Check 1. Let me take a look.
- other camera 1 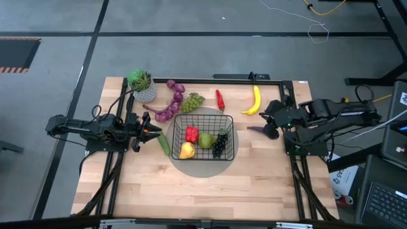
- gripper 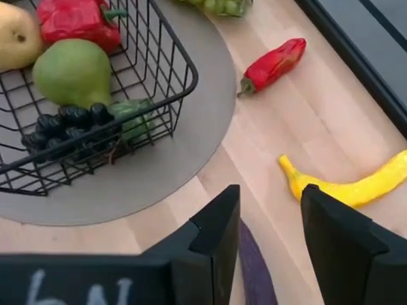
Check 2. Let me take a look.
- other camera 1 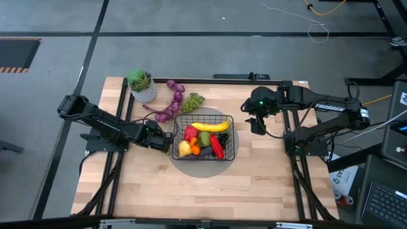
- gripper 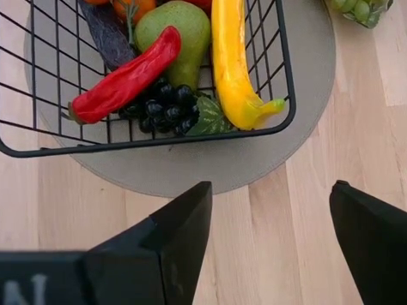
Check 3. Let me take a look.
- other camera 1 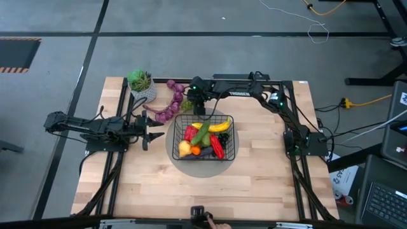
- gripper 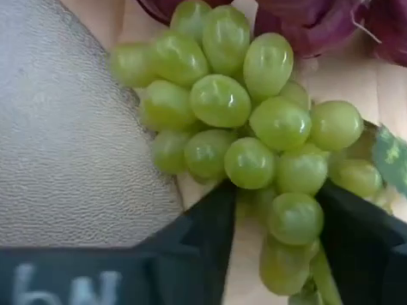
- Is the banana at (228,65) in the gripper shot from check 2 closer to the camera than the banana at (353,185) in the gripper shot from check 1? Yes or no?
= Yes
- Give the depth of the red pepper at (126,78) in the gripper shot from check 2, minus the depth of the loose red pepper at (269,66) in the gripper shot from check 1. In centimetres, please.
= -13.2
